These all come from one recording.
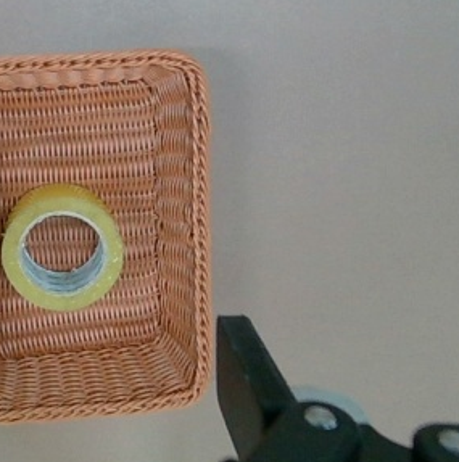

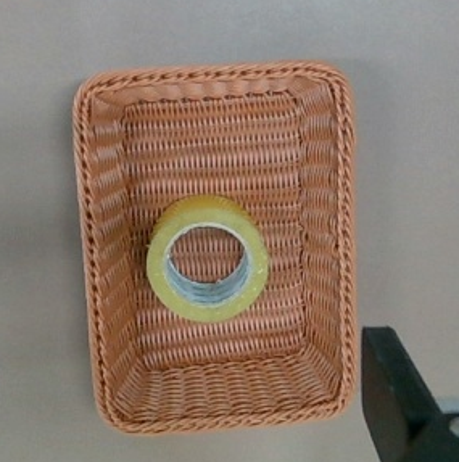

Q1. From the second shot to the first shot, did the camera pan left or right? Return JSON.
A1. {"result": "right"}

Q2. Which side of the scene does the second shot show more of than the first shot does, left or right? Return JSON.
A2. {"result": "left"}

